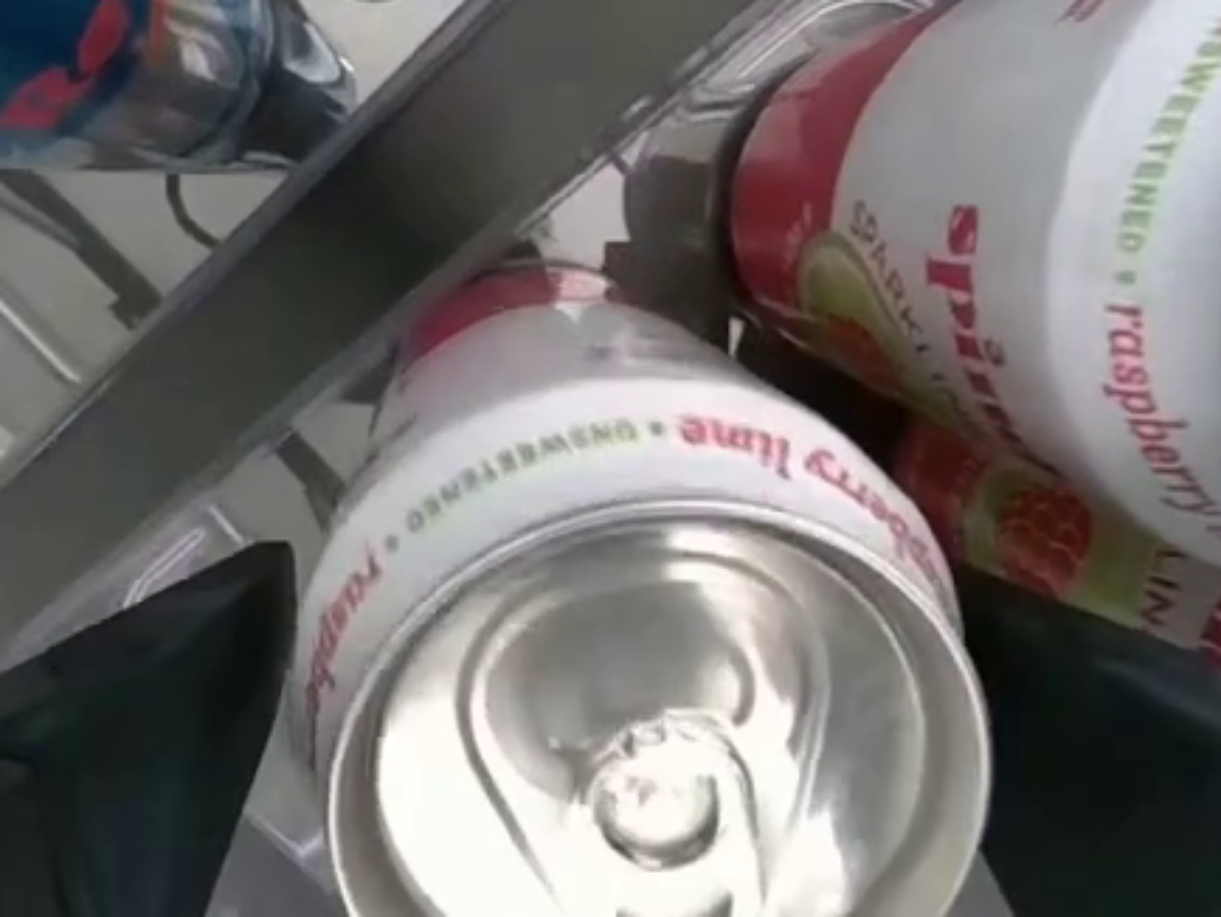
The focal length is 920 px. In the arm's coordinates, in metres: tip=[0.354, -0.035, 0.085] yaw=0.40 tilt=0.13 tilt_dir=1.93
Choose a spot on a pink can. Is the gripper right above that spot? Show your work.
Pink can: pixel (642, 665)
Where the gripper would land: (594, 572)
Error right in the image ≈ 0.001 m
Error up in the image ≈ 0.005 m, ignoring height (the point only appears below the landing spot because of the viewpoint)
Image right, in the arm's axes = (cos(yaw), sin(yaw)) = (cos(0.40), sin(0.40)) = (0.921, 0.389)
Image up, in the arm's axes = (-sin(yaw), cos(yaw)) = (-0.389, 0.921)
Move = error right × image right + error up × image up = 0.001 × (0.921, 0.389) + 0.005 × (-0.389, 0.921) = (-0.001, 0.005) m
Target = tip + move = (0.354, -0.035) + (-0.001, 0.005) = (0.353, -0.030) m
Distance to move = √((-0.001)² + 0.005²) = 0.005 m
Lined up (within 0.02 m)? 0.005 < 0.02, so yes
